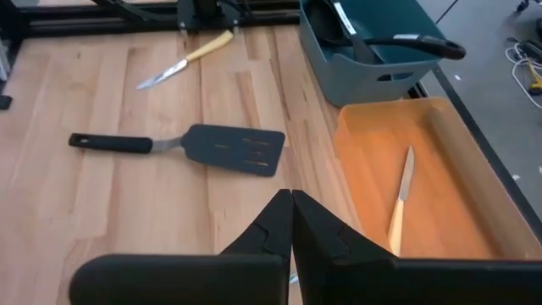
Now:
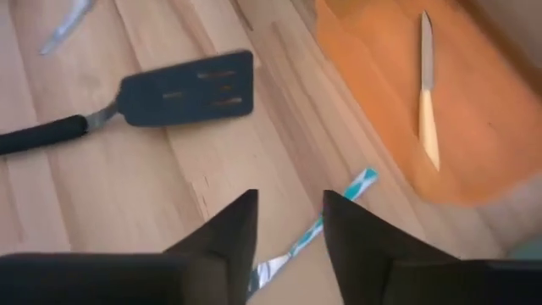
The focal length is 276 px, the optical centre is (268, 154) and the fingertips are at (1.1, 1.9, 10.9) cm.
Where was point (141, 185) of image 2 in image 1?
[176, 203]
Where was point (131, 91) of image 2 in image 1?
[195, 134]
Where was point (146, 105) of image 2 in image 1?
[202, 147]
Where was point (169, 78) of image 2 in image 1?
[223, 134]
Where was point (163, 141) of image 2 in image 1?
[203, 175]
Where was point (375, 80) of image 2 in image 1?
[366, 182]
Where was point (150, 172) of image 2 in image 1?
[185, 195]
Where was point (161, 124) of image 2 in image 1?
[208, 163]
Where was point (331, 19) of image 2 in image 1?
[345, 131]
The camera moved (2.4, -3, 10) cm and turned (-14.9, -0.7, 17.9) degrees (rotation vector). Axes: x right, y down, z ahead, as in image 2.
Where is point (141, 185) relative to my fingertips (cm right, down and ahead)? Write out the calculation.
Match in image 1: (176, 203)
Lens distortion: small
Corrected for the turn = (176, 203) rotated by (14.9, 0.7, -17.9) degrees = (190, 156)
Parallax in x = 190 − 141 = 49 px
Pixels from centre = 190 − 268 = -78 px
Depth = (focal length × move right − pixels from centre × move ahead) / parallax = (276 × 2.4 − (-78) × 10) / 49 = (662.4 − (-780)) / 49 = 1442.4 / 49 = 29.4 cm
Right of the camera = (x − centre x) × depth / focal length = (141 − 268) × 29.4 / 276 = -13.5 cm
Down from the camera = (y − centre y) × depth / focal length = (185 − 154) × 29.4 / 276 = 3.3 cm
From the fingertips = (right, down, depth) − fingertips = (-13.5, 3.3, 29.4) − (1.1, 1.9, 10.9) = (-14.6, 1.4, 18.5) cm
Between the fingers? no
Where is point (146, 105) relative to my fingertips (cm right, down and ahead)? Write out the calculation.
Match in image 1: (202, 147)
Lens distortion: small
Corrected for the turn = (202, 147) rotated by (14.9, 0.7, -17.9) degrees = (193, 96)
Parallax in x = 193 − 146 = 47 px
Pixels from centre = 193 − 268 = -75 px
Depth = (focal length × move right − pixels from centre × move ahead) / parallax = (276 × 2.4 − (-75) × 10) / 47 = (662.4 − (-750)) / 47 = 1412.4 / 47 = 30.1 cm
Right of the camera ≈ -13.4 cm
Down from the camera ≈ -5.4 cm
From the fingertips = (right, down, depth) − fingertips = (-13.4, -5.4, 30.1) − (1.1, 1.9, 10.9) = (-14.5, -7.3, 19.2) cm
Between the fingers? no
